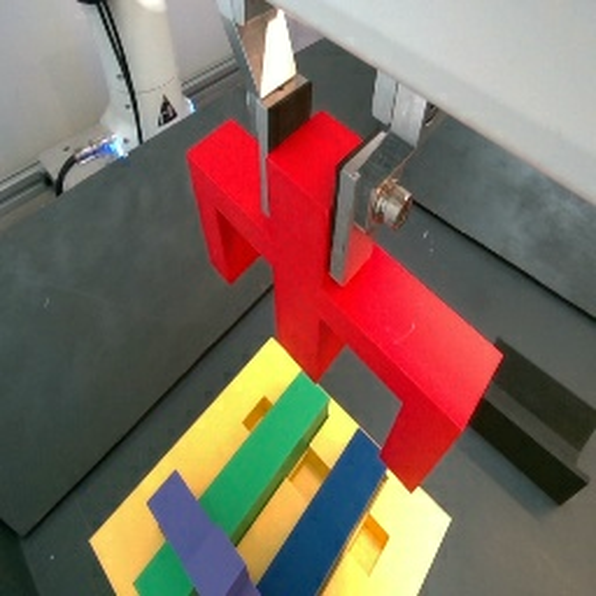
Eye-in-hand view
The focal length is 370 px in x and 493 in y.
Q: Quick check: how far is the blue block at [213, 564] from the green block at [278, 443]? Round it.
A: 11 cm
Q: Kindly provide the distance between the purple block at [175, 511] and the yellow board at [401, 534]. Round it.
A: Just about 20 cm.
